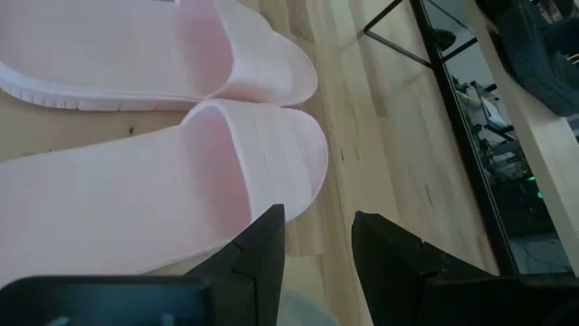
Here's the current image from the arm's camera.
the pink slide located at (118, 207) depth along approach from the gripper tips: 0.053 m.
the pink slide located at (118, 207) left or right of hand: Left.
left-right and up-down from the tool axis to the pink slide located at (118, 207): 0.110 m left / 0.026 m down.
